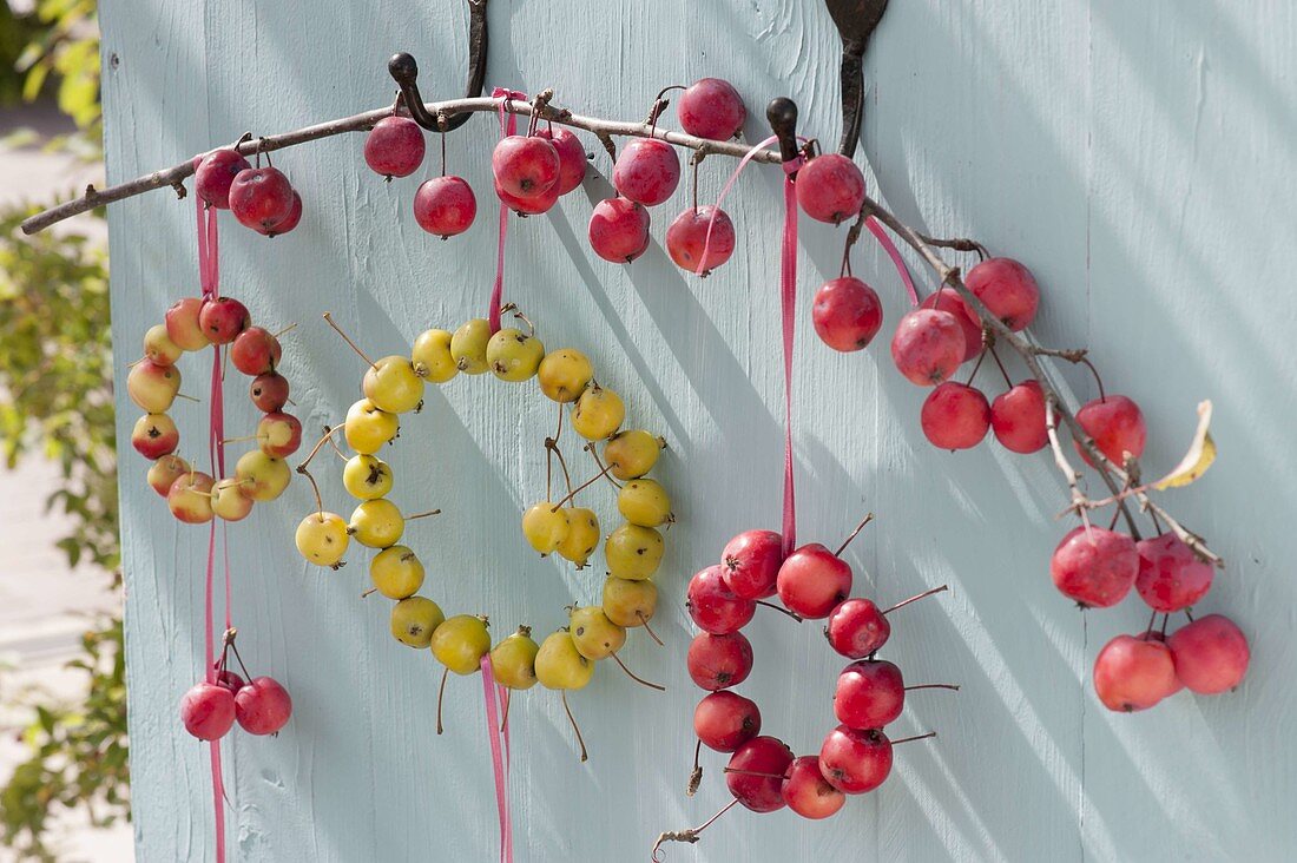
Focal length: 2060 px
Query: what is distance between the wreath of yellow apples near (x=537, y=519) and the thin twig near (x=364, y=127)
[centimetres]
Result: 18.3 centimetres
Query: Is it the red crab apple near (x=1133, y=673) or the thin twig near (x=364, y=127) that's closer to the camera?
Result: the red crab apple
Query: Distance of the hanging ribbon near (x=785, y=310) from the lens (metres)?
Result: 0.769 metres
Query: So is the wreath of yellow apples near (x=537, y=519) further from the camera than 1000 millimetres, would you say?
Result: no
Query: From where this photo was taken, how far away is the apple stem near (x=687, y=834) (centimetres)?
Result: 81.0 centimetres
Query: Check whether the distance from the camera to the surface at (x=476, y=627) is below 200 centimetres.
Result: yes
